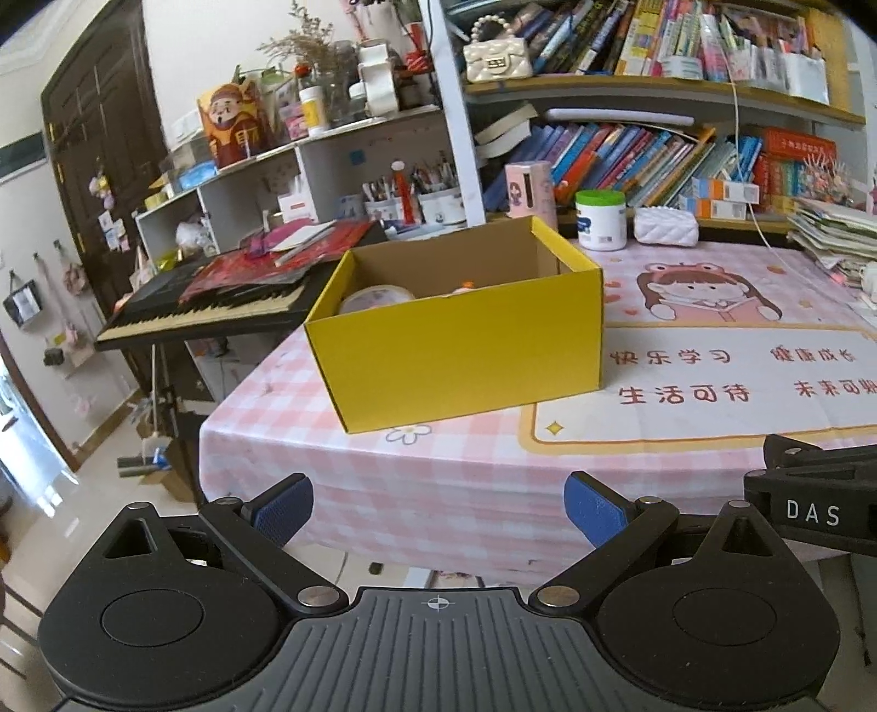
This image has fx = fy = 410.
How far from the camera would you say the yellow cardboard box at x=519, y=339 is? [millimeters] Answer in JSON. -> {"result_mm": 319}
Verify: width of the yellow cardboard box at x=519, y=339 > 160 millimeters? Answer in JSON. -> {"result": true}
